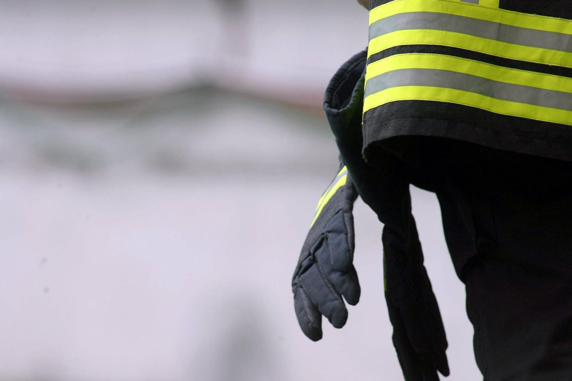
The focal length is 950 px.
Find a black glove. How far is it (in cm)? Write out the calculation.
Position in the image: (328, 261)
Edges: (316, 340), (341, 163)
Span in pixels = sqrt((341 - 316)^2 + (340 - 163)^2) = 179 px
Actual span ≈ 25.1 cm
Distance from the camera = focal length * actual span / span in pixels = 950 * 25.1 / 179 = 133.2 cm
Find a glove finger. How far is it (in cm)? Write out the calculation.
Position in the image: (336, 276)
Edges: (321, 243), (357, 303)
Span in pixels = sqrt((357 - 321)^2 + (303 - 243)^2) = 70 px
Actual span ≈ 9.5 cm
Distance from the camera = focal length * actual span / span in pixels = 950 * 9.5 / 70 = 128.9 cm
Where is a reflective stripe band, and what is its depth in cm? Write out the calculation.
Position in the image: (331, 192)
Edges: (310, 227), (346, 167)
Span in pixels = sqrt((346 - 310)^2 + (227 - 167)^2) = 70 px
Actual span ≈ 10.7 cm
Distance from the camera = focal length * actual span / span in pixels = 950 * 10.7 / 70 = 145.2 cm
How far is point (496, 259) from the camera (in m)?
1.147
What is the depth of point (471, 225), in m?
1.156
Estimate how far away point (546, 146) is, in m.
1.078
